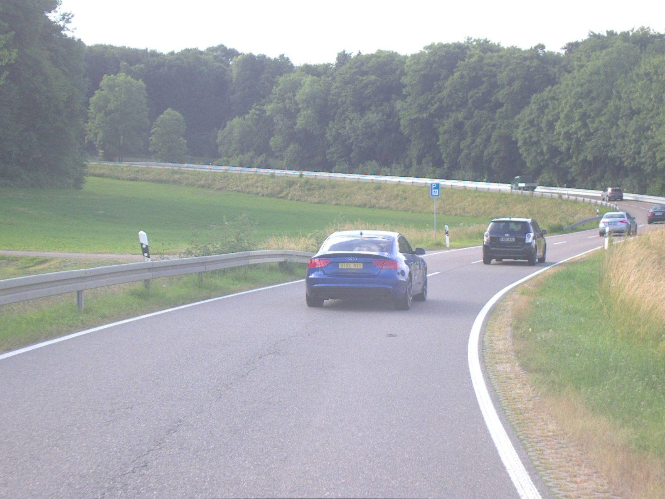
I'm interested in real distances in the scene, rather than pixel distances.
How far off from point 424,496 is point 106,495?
5.86 ft

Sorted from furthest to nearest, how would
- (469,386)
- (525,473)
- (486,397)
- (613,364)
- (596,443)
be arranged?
(613,364) > (469,386) > (486,397) > (596,443) > (525,473)

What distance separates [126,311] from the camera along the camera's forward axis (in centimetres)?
2170

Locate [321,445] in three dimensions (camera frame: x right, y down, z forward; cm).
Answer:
(-8, 133, 975)

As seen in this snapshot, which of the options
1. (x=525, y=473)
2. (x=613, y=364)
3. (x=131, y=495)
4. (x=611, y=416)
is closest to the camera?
(x=131, y=495)

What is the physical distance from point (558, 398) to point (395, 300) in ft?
36.8

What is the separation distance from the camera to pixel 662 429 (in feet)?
33.5

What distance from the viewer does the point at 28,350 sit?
618 inches

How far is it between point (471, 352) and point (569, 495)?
9.02 meters

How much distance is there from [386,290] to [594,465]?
14087mm

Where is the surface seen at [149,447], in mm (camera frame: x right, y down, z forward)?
(-1222, 1310, 9461)

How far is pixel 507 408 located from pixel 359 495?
176 inches

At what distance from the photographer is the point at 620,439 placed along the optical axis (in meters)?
10.5

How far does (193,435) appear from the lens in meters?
10.0

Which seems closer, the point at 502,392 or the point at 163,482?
the point at 163,482

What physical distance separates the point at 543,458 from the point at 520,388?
4.17 metres

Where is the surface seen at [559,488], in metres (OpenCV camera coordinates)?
(1.37, 1.43, 8.64)

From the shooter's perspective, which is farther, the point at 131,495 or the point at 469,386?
the point at 469,386

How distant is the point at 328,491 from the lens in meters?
8.05

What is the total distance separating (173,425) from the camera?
34.2ft

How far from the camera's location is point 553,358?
16.5 meters

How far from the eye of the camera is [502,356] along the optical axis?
55.6 ft

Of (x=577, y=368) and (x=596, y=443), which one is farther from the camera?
(x=577, y=368)
